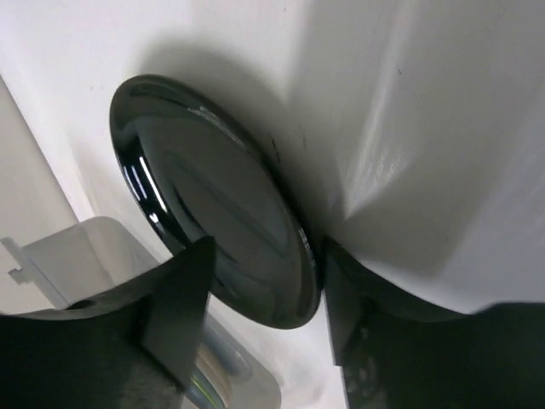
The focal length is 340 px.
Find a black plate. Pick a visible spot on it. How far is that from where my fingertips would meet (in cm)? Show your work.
Where the fingertips would meet: pixel (266, 245), depth ≈ 14.9 cm
Black plate: pixel (214, 214), depth ≈ 18.6 cm
Forward = object depth - fingertip depth = 18.6 - 14.9 = 3.7 cm
Right of the fingertips ≈ -3.1 cm
Down from the fingertips ≈ -1.2 cm
Total distance = sqrt(forward^2 + right^2 + down^2) = sqrt(3.7^2 + (-3.1)^2 + (-1.2)^2) = 5.0 cm
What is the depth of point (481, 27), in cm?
7.5
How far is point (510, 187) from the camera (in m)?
0.09
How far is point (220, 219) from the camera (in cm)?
18.4
